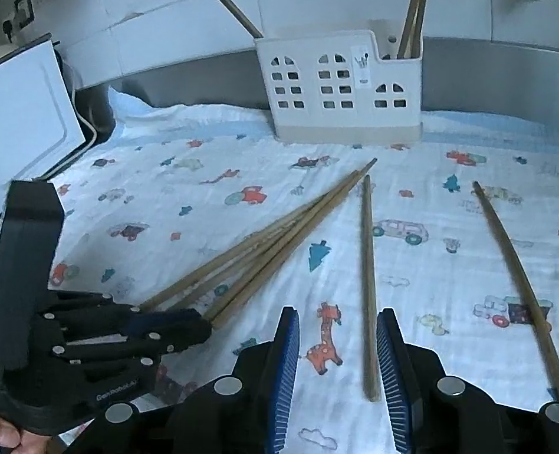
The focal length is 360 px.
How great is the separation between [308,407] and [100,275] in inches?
9.68

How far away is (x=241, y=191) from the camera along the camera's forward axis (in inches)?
15.41

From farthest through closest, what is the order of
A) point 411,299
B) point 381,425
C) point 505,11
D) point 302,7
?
point 302,7 → point 505,11 → point 411,299 → point 381,425

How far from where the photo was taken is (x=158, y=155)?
530mm

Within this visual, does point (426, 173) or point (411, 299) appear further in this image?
point (426, 173)

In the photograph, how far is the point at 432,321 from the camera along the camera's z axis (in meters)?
0.216

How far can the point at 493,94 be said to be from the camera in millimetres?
399

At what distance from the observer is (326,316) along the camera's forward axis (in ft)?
0.786

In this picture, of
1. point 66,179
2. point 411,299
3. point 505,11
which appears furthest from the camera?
point 66,179

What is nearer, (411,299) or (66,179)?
(411,299)

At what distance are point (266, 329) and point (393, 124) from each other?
0.285 meters

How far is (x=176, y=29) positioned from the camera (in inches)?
21.38

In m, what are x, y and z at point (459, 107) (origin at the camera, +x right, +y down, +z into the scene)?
(0.240, -0.166, 0.433)

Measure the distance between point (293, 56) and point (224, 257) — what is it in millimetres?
240

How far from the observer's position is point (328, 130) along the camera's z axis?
43.3cm

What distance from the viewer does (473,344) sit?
0.193m

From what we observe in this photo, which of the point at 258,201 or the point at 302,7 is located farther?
the point at 302,7

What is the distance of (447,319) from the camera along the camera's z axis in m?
0.213

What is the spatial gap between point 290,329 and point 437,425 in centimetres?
5.5

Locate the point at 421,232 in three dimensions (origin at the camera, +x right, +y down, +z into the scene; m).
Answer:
(0.117, 0.005, 0.283)

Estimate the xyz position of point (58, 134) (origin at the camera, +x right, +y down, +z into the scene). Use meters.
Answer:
(-0.456, -0.183, 0.624)

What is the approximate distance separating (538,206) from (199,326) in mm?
306

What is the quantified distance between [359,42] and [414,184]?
0.535 feet
